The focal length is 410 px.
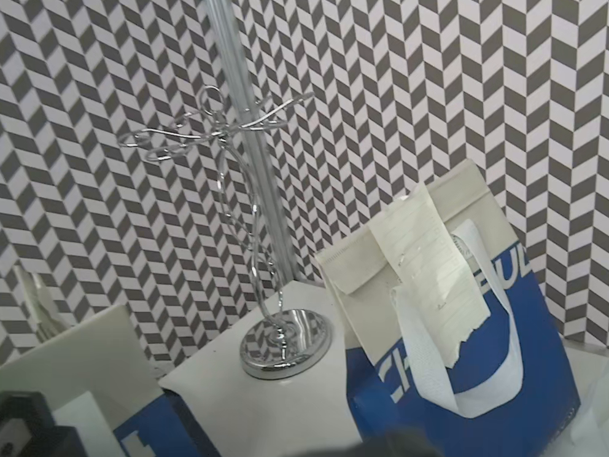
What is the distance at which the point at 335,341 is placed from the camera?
63.7 cm

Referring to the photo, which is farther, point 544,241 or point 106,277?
point 106,277

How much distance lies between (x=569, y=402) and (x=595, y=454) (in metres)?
0.049

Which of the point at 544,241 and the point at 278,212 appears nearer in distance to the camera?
the point at 544,241

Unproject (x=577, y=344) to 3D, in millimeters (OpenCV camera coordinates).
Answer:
(347, 138, 514)

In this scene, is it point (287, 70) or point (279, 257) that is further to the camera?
point (279, 257)

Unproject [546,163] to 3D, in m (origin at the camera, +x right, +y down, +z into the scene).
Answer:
(0.276, -0.068, 0.470)

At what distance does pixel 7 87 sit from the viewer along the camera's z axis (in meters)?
0.534

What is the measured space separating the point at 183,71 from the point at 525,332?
0.621m

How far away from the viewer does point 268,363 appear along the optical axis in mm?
602

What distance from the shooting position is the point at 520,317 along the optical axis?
388mm

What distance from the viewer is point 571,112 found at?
0.438 meters

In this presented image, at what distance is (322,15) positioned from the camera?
23.49 inches

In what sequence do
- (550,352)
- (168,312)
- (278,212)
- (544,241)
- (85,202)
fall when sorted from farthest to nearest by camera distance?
1. (278,212)
2. (168,312)
3. (85,202)
4. (544,241)
5. (550,352)

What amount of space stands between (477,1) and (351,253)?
326 mm

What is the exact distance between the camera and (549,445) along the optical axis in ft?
1.284

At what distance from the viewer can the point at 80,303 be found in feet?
2.029

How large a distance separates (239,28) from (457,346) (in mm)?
608

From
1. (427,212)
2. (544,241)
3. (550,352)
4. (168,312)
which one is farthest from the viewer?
(168,312)

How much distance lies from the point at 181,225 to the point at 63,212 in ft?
0.622

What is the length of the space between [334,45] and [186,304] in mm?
481

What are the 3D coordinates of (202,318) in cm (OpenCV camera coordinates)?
(-19.2, 16.3, 78.0)

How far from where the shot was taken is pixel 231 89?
75.8 centimetres
